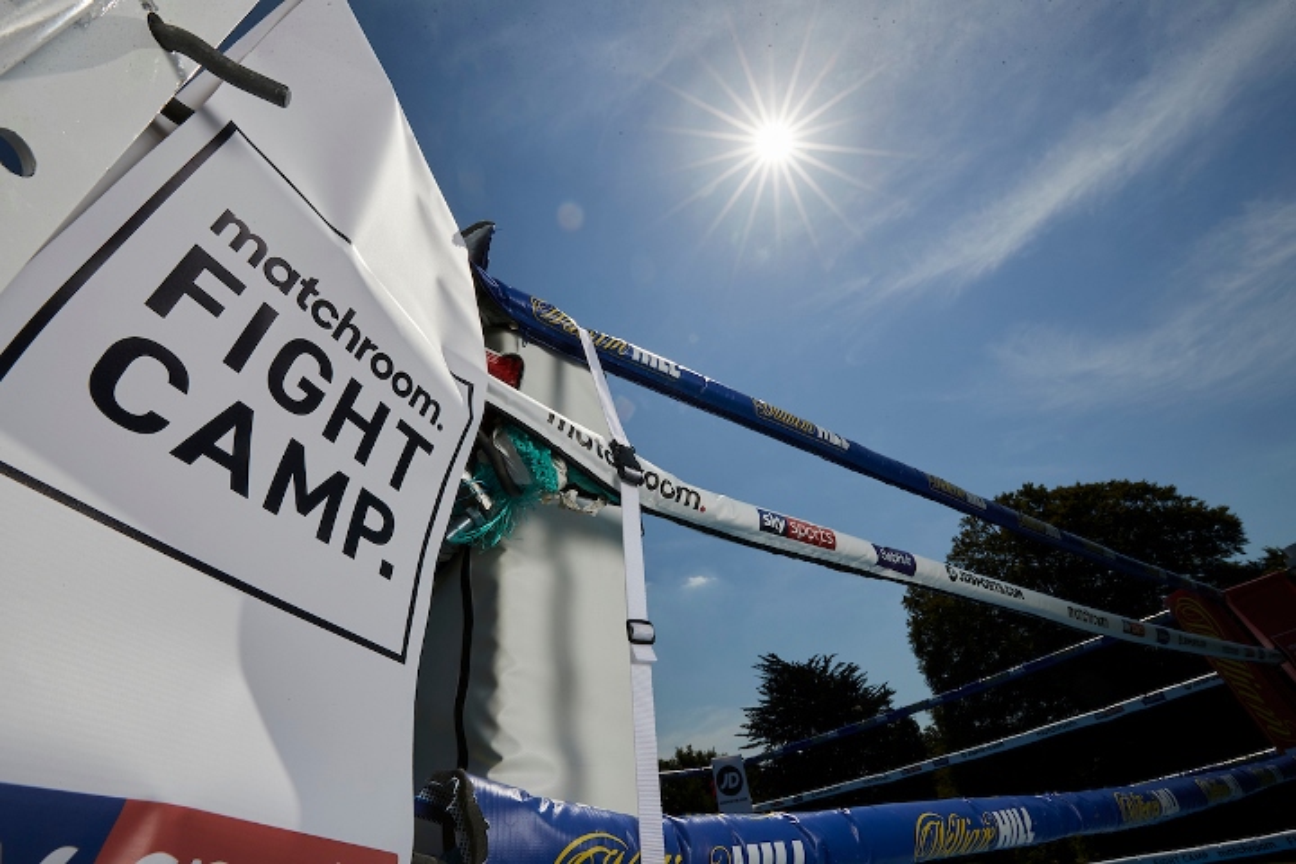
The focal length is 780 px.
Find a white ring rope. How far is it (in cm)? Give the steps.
Pixel: (839, 546)
Edge pixels: (488, 400), (1282, 659)
Span in pixels = √((1282 − 488)² + (659 − 400)²) = 835 px
True span ≈ 317.8 cm
Distance = focal length × true span ÷ span in pixels = 780 × 317.8 ÷ 835 = 296.9 cm
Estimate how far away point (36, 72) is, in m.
1.20
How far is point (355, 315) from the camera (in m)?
1.61
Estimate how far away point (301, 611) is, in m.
1.34
